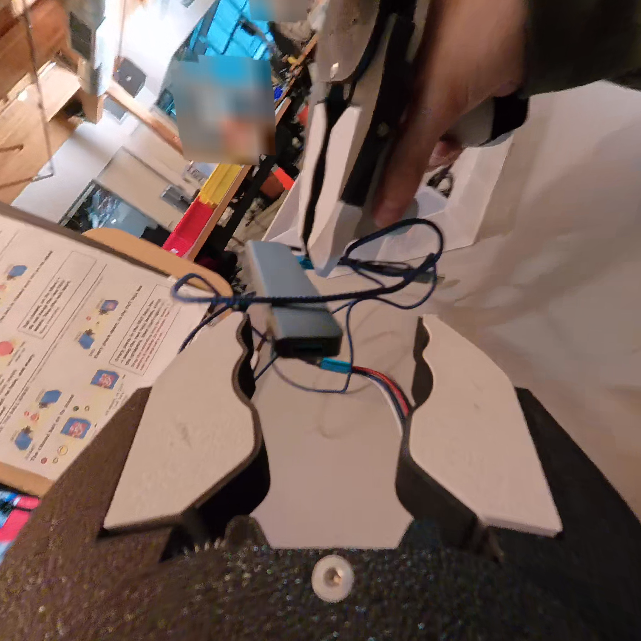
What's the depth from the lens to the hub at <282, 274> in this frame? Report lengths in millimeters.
185 millimeters
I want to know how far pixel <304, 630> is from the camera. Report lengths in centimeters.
4.1 centimeters
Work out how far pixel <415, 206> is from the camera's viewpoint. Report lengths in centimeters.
20.2 centimeters
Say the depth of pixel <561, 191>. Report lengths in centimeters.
26.4 centimeters
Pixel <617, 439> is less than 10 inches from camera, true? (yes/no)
yes
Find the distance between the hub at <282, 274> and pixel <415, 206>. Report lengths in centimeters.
8.8 centimeters
